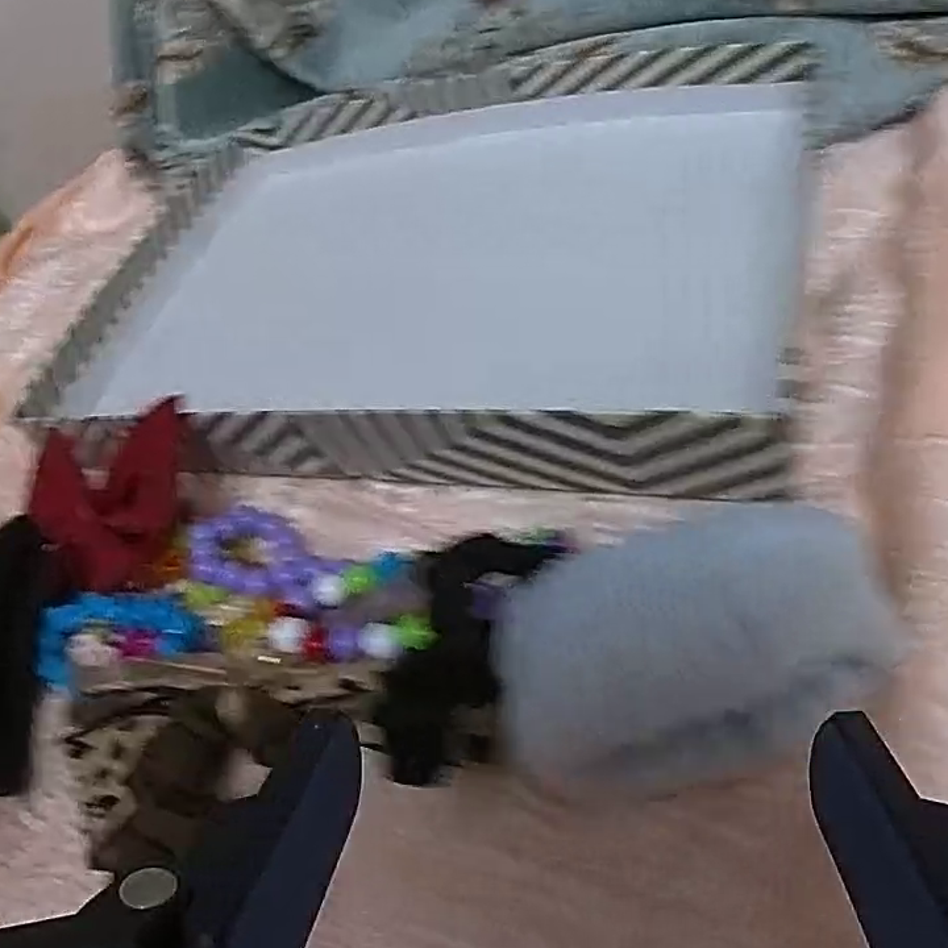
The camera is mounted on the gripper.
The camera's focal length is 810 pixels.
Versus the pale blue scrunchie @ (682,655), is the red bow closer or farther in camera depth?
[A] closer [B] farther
[B] farther
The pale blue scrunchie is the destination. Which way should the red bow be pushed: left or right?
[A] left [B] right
[B] right
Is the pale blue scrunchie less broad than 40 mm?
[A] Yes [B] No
[B] No
